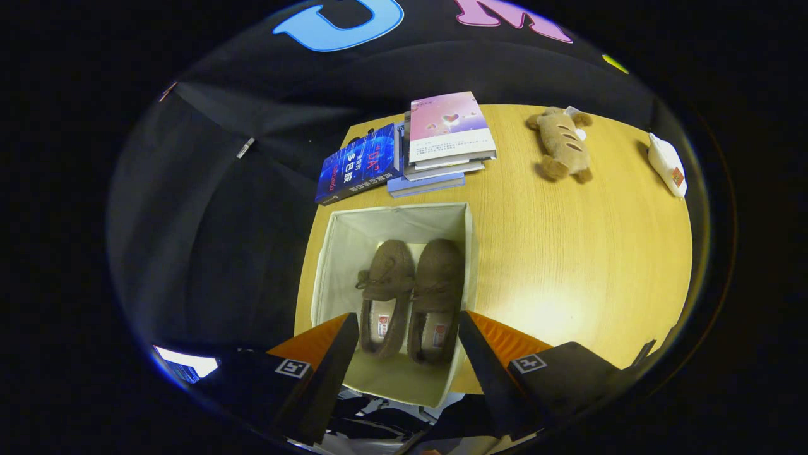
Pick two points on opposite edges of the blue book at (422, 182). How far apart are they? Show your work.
True size ~ 16.6 cm
Edge pixels: (387, 189), (464, 175)
Apparent size = sqrt((464 - 387)**2 + (189 - 175)**2) = 78 px
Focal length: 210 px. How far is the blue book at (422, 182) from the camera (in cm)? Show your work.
Distance from the camera = focal length * true size / apparent size = 210 * 16.6 / 78 = 44.7 cm
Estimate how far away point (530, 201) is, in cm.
35.3
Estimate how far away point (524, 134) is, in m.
0.40
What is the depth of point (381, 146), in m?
0.45
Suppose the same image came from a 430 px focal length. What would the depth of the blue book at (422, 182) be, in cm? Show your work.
Distance from the camera = focal length * true size / apparent size = 430 * 16.6 / 78 = 91.5 cm
